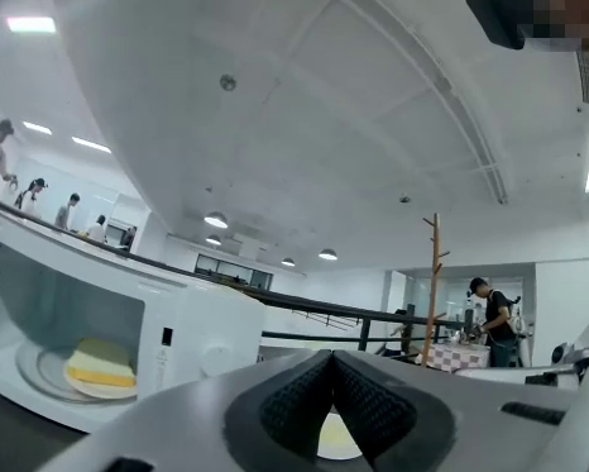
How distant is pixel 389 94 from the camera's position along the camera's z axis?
6.608 ft

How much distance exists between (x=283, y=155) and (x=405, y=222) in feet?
10.517

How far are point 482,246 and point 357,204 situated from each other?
2.861m

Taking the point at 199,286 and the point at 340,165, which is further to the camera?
the point at 340,165

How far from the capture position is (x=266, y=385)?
0.208 ft

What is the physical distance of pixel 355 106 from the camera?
236.7cm

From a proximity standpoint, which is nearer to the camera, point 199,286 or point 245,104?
point 199,286

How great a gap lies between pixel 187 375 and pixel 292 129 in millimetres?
3426

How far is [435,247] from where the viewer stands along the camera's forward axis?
0.988 metres

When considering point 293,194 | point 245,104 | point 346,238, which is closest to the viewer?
point 245,104

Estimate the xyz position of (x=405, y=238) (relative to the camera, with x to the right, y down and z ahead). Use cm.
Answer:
(264.1, 1.2, 411.7)

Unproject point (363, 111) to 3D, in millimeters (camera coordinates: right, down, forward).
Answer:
(906, -1795, 2401)

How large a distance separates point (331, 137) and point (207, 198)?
12.120 ft

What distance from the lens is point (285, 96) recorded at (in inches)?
99.00

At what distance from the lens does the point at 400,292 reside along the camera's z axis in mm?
4491

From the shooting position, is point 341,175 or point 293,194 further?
point 293,194

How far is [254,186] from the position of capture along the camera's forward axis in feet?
15.125

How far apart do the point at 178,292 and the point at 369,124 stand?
3.157 metres

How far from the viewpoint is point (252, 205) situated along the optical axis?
5.385 m

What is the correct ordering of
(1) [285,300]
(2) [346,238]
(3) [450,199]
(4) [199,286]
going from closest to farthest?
(4) [199,286], (1) [285,300], (3) [450,199], (2) [346,238]

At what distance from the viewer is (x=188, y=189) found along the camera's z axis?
4807mm

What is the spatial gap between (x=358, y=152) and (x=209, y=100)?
8.392 ft

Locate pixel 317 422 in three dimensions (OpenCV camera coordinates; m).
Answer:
(0.008, 0.100, 0.075)
